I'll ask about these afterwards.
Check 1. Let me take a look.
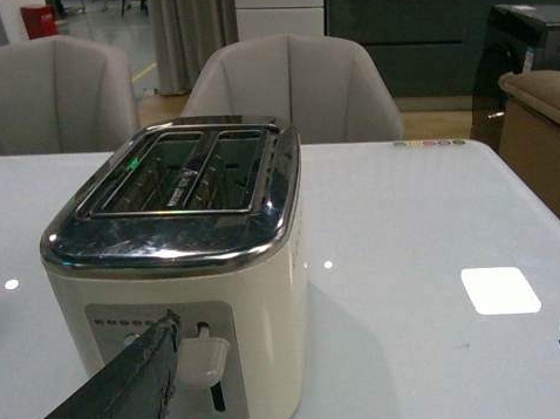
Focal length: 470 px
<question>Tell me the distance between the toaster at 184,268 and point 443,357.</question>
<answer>284 millimeters</answer>
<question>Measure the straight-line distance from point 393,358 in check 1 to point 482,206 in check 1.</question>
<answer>328 millimeters</answer>
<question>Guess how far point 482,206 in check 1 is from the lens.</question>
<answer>652 millimeters</answer>
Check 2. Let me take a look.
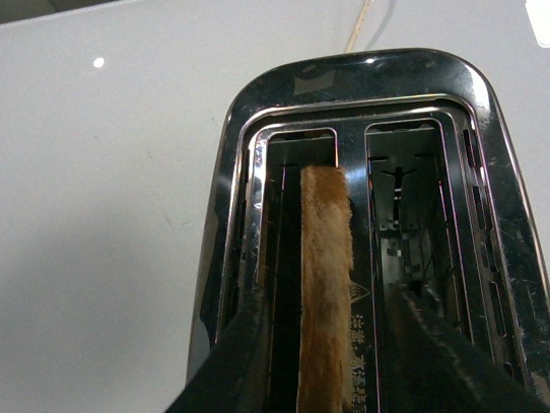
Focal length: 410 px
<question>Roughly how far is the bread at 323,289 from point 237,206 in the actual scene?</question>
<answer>71 millimeters</answer>
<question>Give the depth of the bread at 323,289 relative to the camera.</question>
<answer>155 millimeters</answer>
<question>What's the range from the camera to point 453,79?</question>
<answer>210 millimeters</answer>
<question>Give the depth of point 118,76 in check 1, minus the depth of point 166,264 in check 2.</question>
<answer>622 millimeters</answer>
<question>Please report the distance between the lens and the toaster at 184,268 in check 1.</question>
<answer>249 millimeters</answer>
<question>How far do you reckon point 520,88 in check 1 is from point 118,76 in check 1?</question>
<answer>1262 millimeters</answer>
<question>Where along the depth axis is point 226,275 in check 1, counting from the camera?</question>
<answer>251 millimeters</answer>
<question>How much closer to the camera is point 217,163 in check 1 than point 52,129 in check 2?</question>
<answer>139 millimeters</answer>
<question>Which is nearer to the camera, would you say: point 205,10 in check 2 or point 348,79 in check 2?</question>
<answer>point 348,79 in check 2</answer>
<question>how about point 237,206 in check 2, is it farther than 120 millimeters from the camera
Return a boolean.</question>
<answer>true</answer>
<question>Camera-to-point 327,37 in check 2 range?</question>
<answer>498 millimeters</answer>
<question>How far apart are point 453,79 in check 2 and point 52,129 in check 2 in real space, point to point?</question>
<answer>521 millimeters</answer>
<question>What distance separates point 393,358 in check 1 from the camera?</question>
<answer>423 millimeters</answer>
